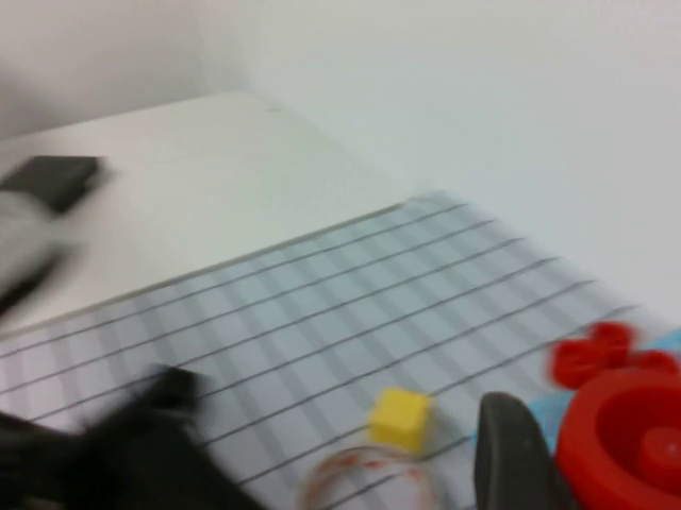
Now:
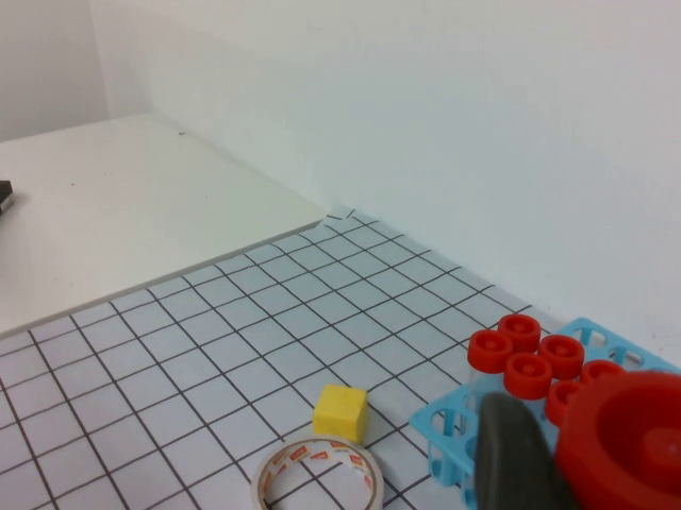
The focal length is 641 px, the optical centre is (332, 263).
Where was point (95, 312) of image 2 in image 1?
[167, 293]
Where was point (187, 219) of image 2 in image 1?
[267, 198]
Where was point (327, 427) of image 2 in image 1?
[383, 435]
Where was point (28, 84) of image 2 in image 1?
[129, 59]
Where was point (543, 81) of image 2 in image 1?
[656, 51]
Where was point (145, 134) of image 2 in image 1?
[236, 109]
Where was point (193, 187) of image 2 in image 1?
[276, 164]
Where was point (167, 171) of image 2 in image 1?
[253, 147]
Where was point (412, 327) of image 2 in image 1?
[491, 326]
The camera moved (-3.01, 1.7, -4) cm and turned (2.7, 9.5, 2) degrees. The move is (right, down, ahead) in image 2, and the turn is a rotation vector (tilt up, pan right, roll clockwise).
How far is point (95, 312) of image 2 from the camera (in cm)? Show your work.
Match in image 1: (167, 293)
Lens distortion: small
With the camera's turn undone = (167, 293) rotated by (-2.7, -9.5, -2) degrees = (48, 334)
Shift in x = 48 − 95 = -47 px
Pixels from centre = 48 − 332 = -284 px
Depth = (focal length × move right − pixels from centre × move ahead) / shift = (641 × (-3.01) − (-284) × (-4)) / (-47) = (-1929.41 − 1136) / (-47) = -3065.41 / (-47) = 65.2 cm
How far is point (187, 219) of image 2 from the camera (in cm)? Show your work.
Match in image 1: (267, 198)
Lens distortion: small
With the camera's turn undone = (267, 198) rotated by (-2.7, -9.5, -2) degrees = (155, 231)
Shift in x = 155 − 187 = -32 px
Pixels from centre = 155 − 332 = -177 px
Depth = (focal length × move right − pixels from centre × move ahead) / shift = (641 × (-3.01) − (-177) × (-4)) / (-32) = (-1929.41 − 708) / (-32) = -2637.41 / (-32) = 82.4 cm
